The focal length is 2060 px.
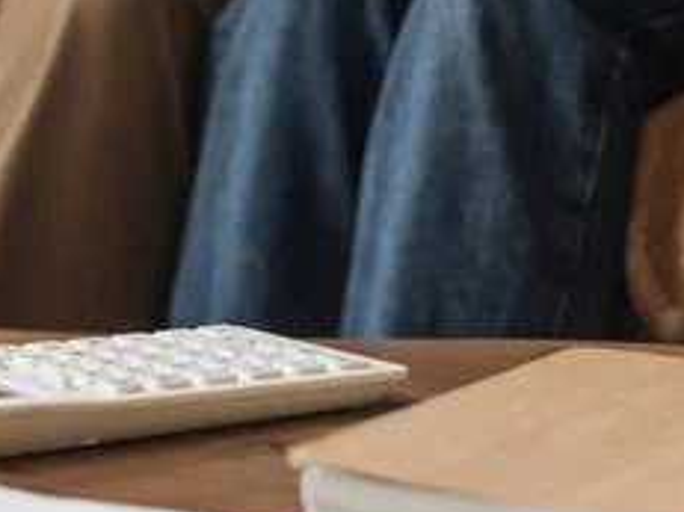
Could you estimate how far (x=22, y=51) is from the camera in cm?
143

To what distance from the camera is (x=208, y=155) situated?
52.9 inches

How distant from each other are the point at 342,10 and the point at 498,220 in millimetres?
197

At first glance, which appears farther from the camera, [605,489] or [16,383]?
[16,383]

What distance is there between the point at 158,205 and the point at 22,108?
4.5 inches

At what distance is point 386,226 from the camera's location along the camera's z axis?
119 centimetres

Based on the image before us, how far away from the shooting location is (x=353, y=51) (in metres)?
1.30

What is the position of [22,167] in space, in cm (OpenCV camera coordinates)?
(-22, -6, 138)

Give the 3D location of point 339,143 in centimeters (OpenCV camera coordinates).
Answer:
(0, -7, 128)

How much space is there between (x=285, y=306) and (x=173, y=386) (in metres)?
0.64

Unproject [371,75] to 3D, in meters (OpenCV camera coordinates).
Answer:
(0.02, -0.11, 1.31)

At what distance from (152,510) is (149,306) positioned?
88 cm

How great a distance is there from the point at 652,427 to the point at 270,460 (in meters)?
0.13

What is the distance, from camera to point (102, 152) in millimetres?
1390

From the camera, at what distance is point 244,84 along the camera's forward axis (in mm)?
1328

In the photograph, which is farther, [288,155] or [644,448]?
[288,155]

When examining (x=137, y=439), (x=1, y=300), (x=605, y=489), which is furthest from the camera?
(x=1, y=300)

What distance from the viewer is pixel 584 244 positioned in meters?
1.21

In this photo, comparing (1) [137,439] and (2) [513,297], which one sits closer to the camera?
(1) [137,439]

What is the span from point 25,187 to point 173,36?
145 millimetres

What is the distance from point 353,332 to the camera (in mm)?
1215

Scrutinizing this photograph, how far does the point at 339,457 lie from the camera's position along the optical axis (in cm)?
44

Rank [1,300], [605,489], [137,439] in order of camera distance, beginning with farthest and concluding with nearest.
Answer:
[1,300], [137,439], [605,489]
